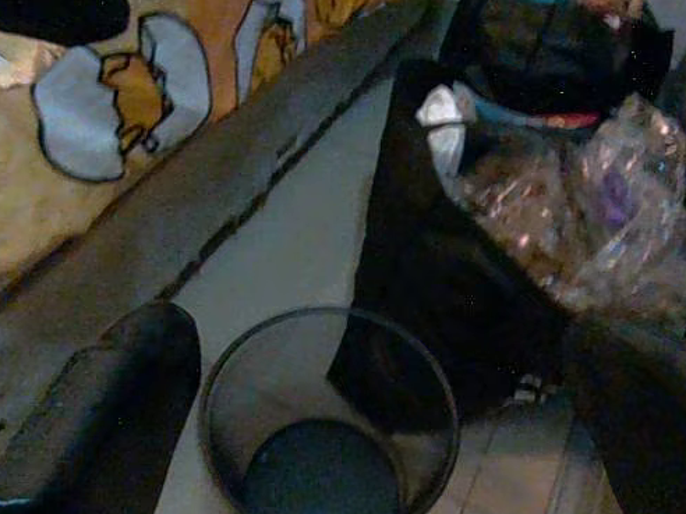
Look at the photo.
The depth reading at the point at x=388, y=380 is 72.6 centimeters.
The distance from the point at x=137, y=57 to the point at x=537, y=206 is 42.8 centimeters.
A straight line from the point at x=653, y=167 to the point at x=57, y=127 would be 55.4 centimeters long.
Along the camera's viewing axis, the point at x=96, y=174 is 51.5 centimeters out.
